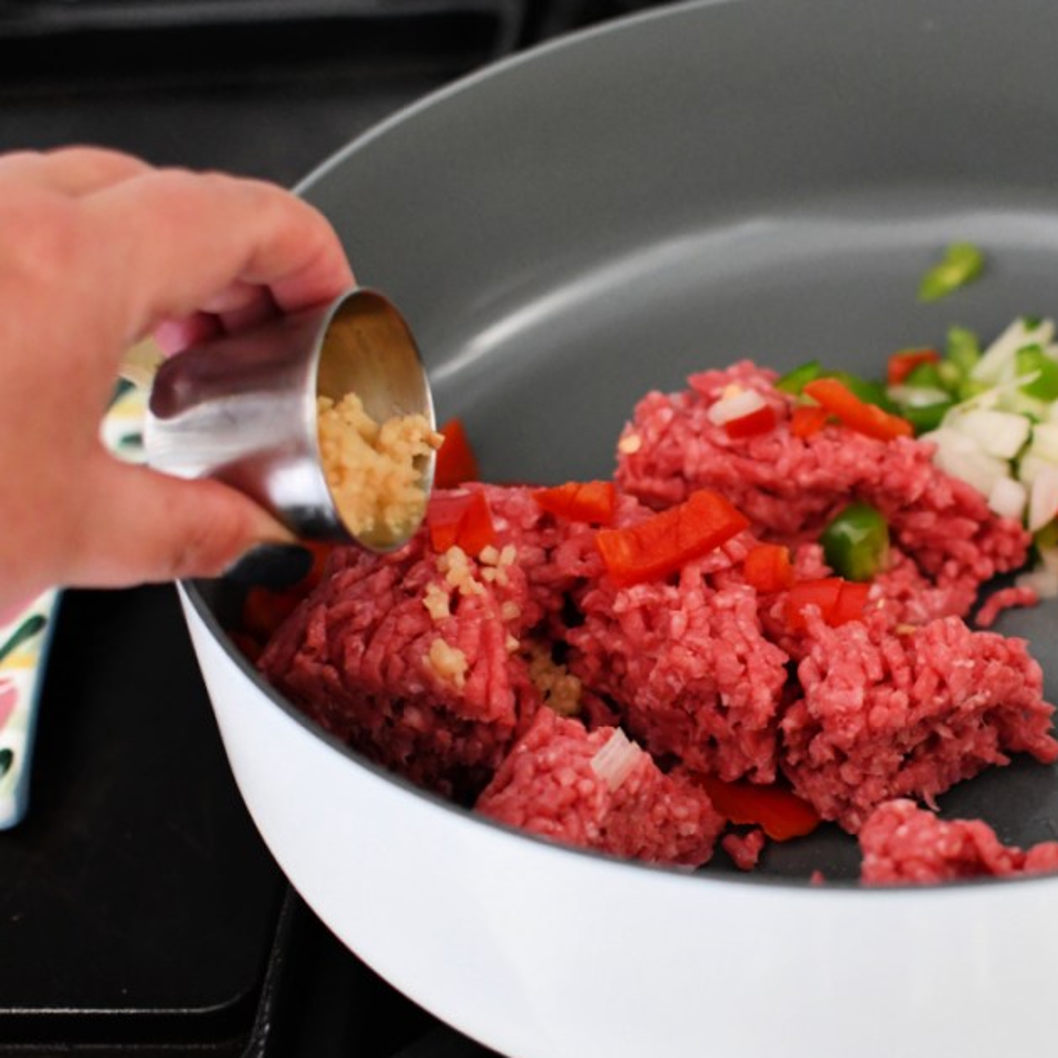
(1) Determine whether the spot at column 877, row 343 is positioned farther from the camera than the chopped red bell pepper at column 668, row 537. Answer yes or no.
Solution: yes
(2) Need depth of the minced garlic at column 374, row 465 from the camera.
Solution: 45.5 cm
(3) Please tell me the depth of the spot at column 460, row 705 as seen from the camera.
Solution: 46.9 cm
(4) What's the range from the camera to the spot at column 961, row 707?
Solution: 48.1 cm
